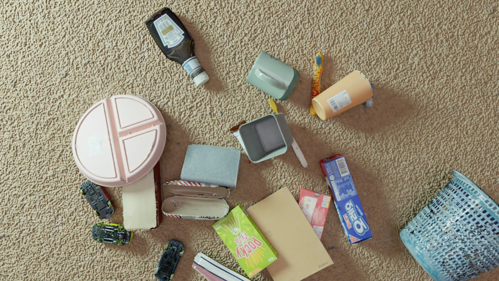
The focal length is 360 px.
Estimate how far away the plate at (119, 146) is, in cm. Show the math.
Edges: (72, 140), (165, 140)
Real size across the view: about 21.8 cm
Size in pixels = 165 - 72 = 93 px
Distance = focal length * real size / size in pixels = 360 * 21.8 / 93 = 84.4 cm
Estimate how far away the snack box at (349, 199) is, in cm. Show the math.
Edges: (330, 156), (361, 241)
Real size across the view: about 21.7 cm
Size in pixels = sqrt((361 - 330)^2 + (241 - 156)^2) = 90 px
Distance = focal length * real size / size in pixels = 360 * 21.7 / 90 = 86.8 cm
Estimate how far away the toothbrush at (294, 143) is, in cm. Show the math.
Edges: (269, 98), (306, 167)
Real size across the view: about 19.2 cm
Size in pixels = sqrt((306 - 269)^2 + (167 - 98)^2) = 78 px
Distance = focal length * real size / size in pixels = 360 * 19.2 / 78 = 88.6 cm
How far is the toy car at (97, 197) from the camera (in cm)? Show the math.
Edges: (85, 181), (110, 216)
Real size across the view: about 10.6 cm
Size in pixels = sqrt((110 - 85)^2 + (216 - 181)^2) = 43 px
Distance = focal length * real size / size in pixels = 360 * 10.6 / 43 = 88.7 cm
